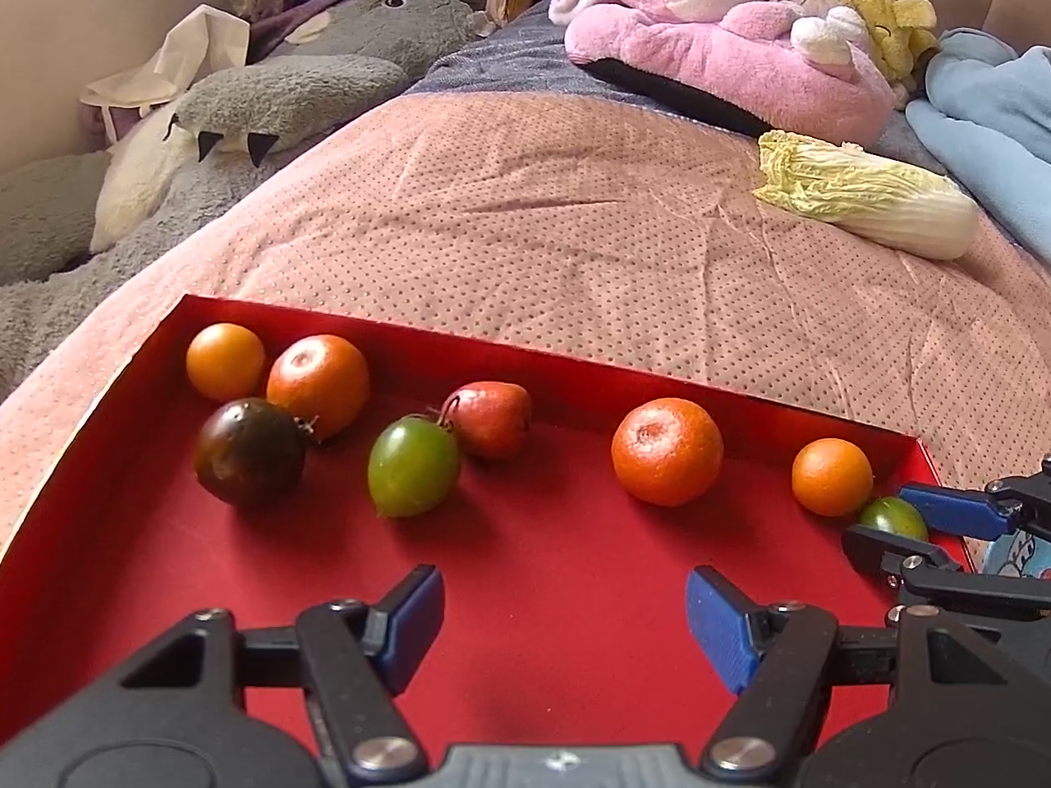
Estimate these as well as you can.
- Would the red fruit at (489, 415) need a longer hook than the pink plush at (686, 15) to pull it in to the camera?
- no
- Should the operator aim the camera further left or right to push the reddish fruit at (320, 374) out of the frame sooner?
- right
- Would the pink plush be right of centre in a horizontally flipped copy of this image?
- no
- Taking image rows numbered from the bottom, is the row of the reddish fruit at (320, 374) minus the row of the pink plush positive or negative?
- negative
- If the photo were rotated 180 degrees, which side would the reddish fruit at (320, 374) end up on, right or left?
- right
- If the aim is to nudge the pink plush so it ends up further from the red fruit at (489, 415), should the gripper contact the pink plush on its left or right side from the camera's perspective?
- left
